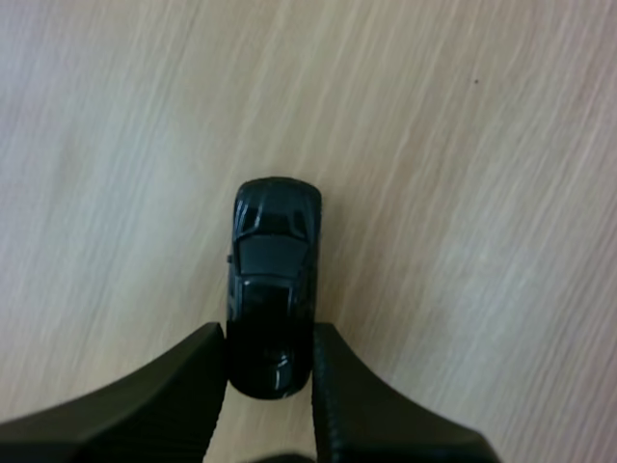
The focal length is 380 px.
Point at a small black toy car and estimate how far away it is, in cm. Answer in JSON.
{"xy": [277, 211], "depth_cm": 10.8}
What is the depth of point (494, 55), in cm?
12.3
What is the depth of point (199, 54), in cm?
13.0
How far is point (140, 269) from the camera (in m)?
0.14
